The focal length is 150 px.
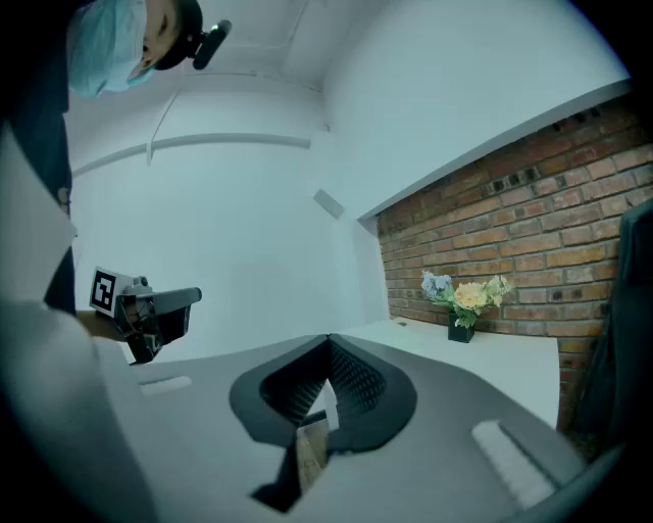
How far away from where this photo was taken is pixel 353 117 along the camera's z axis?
2.640 feet

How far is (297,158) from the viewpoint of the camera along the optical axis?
1.041 m

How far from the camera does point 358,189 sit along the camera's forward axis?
2.934 feet

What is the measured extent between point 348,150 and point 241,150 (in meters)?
0.758

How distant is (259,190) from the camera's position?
903mm

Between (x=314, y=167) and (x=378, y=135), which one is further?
(x=314, y=167)

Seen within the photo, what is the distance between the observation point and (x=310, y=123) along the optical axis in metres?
1.056

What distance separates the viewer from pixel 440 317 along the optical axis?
0.634 meters

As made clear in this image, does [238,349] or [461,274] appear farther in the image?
[238,349]

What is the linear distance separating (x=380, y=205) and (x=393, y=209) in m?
0.134

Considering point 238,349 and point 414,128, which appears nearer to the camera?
point 414,128

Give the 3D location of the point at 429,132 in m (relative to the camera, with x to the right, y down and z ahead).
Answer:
(0.385, -0.493, 0.438)

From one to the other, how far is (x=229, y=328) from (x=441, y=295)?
1.057 m

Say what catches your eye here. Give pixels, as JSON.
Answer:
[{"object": "table", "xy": [510, 359]}]

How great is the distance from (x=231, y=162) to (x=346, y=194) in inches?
32.37

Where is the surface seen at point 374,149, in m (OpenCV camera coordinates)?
(0.241, -0.588, 0.713)

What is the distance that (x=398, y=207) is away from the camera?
826 mm

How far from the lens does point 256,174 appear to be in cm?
90.5
